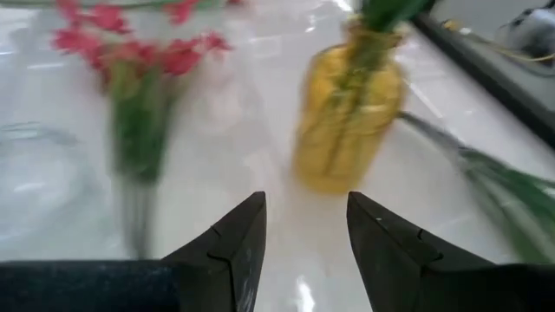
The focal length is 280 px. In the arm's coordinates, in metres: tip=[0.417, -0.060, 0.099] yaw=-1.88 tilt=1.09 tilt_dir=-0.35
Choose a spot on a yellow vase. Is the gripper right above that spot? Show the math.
Yellow vase: pixel (343, 126)
Spot straight below the gripper: (287, 286)
Offset right in the image ~ 0.030 m
Offset up in the image ~ 0.071 m
Image right, in the arm's axes = (cos(yaw), sin(yaw)) = (cos(-1.88), sin(-1.88)) = (-0.304, -0.953)
Image up, in the arm's axes = (-sin(yaw), cos(yaw)) = (0.953, -0.304)
Move = offset right * image right + offset up * image up = 0.030 * (-0.304, -0.953) + 0.071 * (0.953, -0.304) = (0.059, -0.050) m
New position = tip + move = (0.417, -0.060) + (0.059, -0.050) = (0.476, -0.110) m
Length of the move = sqrt(0.059**2 + (-0.050)**2) = 0.077 m
Lined up (within 0.02 m)? 0.077 >= 0.02, so no
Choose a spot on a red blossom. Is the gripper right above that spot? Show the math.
Red blossom: pixel (107, 17)
Spot straight below the gripper: (287, 286)
Offset right in the image ~ -0.185 m
Offset up in the image ~ 0.233 m
Image right, in the arm's axes = (cos(yaw), sin(yaw)) = (cos(-1.88), sin(-1.88)) = (-0.304, -0.953)
Image up, in the arm's axes = (-sin(yaw), cos(yaw)) = (0.953, -0.304)
Move = offset right * image right + offset up * image up = -0.185 * (-0.304, -0.953) + 0.233 * (0.953, -0.304) = (0.278, 0.105) m
New position = tip + move = (0.417, -0.060) + (0.278, 0.105) = (0.695, 0.045) m
Length of the move = sqrt(0.278**2 + 0.105**2) = 0.297 m
Lined up (within 0.02 m)? 0.297 >= 0.02, so no
